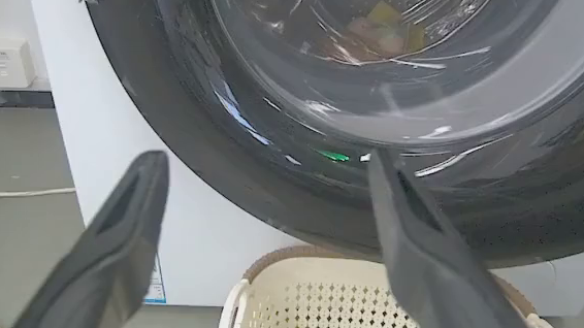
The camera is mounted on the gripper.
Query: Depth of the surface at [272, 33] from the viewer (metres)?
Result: roughly 0.463 m
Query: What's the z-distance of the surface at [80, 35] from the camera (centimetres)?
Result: roughly 43.9 cm
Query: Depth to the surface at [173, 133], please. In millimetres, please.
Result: roughly 458 mm
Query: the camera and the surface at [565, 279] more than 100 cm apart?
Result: no
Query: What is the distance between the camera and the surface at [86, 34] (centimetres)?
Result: roughly 43.8 cm
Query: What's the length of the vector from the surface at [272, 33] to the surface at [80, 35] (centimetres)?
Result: roughly 17.3 cm
